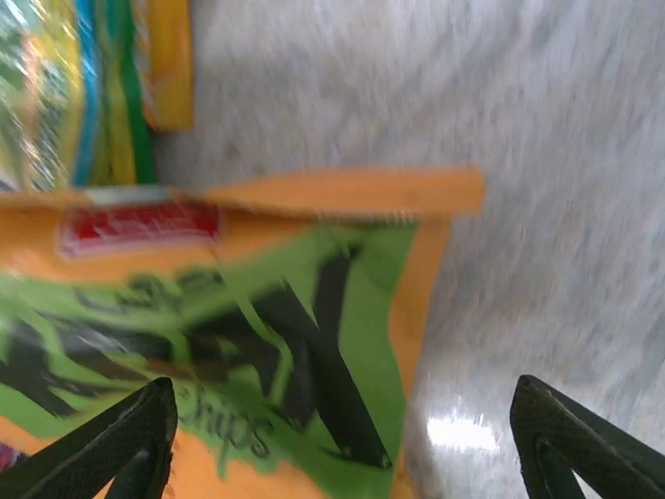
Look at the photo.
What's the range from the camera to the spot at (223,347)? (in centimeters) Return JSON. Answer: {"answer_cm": 9.4}
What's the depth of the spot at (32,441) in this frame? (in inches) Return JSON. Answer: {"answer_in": 4.8}
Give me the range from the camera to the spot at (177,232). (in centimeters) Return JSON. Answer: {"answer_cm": 8.8}
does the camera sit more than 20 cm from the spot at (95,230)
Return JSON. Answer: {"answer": false}
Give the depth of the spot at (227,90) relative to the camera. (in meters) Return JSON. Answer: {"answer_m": 0.148}
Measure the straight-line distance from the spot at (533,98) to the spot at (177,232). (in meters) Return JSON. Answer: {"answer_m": 0.103}
